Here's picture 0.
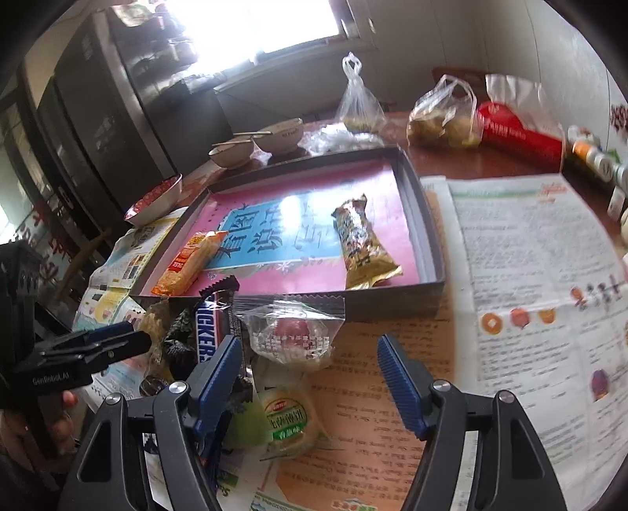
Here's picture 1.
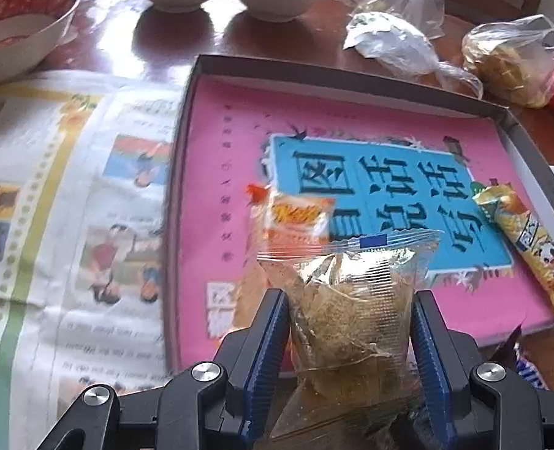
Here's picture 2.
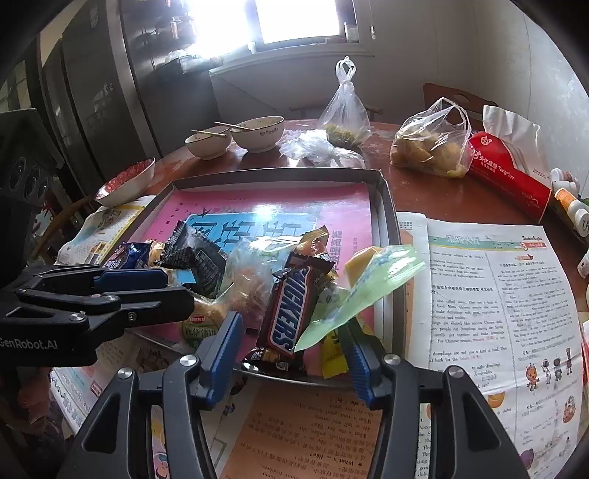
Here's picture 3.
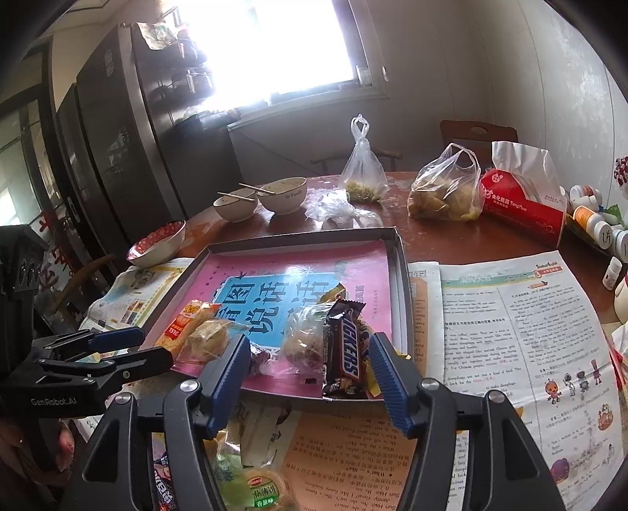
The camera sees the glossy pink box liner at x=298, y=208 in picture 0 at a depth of 0.275 m.
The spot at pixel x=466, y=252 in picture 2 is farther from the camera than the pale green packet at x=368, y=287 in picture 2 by 0.078 m.
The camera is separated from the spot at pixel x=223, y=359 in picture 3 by 0.094 m.
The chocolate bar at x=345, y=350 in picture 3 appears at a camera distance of 0.167 m.
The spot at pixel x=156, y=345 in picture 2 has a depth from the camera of 0.168 m.
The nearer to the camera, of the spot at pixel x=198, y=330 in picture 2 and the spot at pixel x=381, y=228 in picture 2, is the spot at pixel x=198, y=330 in picture 2.
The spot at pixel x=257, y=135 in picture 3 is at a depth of 1.205 m.
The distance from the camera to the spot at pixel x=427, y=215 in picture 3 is 0.380 m.
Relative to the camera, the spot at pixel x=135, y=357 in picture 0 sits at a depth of 0.205 m.
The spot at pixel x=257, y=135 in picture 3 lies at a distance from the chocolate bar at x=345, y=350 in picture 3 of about 1.391 m.
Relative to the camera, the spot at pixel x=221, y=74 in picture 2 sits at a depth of 0.947 m.
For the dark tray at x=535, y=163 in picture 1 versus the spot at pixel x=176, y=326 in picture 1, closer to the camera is the spot at pixel x=176, y=326 in picture 1.
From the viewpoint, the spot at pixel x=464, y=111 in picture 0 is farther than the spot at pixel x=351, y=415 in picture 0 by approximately 0.145 m.
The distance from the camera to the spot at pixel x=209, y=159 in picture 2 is 0.456 m.
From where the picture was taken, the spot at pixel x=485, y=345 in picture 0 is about 0.128 m away.
